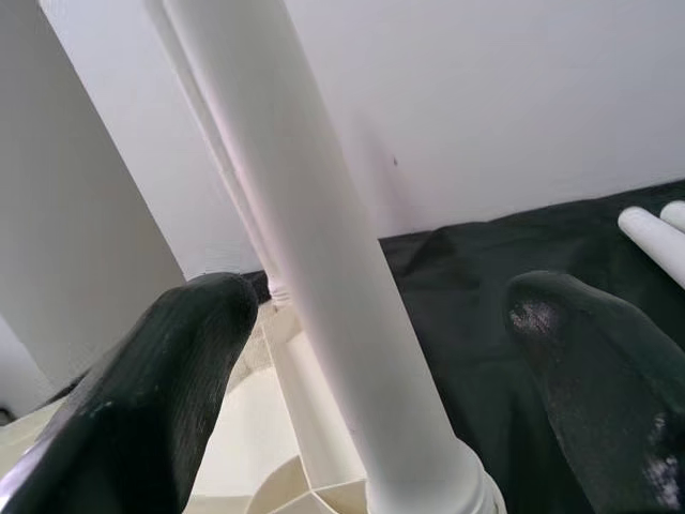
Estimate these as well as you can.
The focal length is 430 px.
Q1. how much further back is the spot at column 440, row 92 compared to the spot at column 566, row 354
I need it in inches.
A1. Approximately 19.3 inches

Q2. how much further back is the spot at column 444, row 237 compared to the spot at column 584, row 426
I need it in inches.
A2. Approximately 21.6 inches

Q3. how much further back is the spot at column 387, row 146 compared to the spot at column 605, row 497
I need it in inches.
A3. Approximately 21.7 inches

